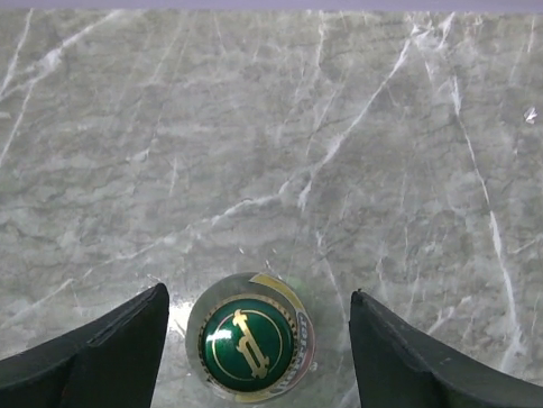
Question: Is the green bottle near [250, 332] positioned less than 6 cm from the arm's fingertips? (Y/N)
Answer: Y

